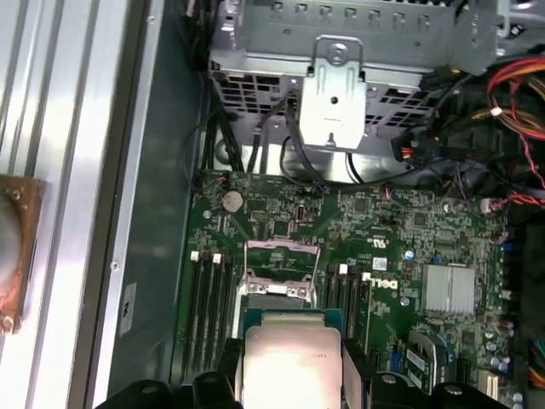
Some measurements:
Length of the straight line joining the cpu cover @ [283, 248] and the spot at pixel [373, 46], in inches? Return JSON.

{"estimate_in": 7.4}

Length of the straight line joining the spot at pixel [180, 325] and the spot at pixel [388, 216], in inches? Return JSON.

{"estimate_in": 8.8}

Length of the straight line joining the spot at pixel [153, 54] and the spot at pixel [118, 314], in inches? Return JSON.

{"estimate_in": 5.6}

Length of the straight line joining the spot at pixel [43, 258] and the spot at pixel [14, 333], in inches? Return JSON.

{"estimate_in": 3.0}

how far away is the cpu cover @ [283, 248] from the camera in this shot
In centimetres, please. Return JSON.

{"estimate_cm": 32.2}

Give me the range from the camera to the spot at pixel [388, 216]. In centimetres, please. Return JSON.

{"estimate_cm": 32.4}

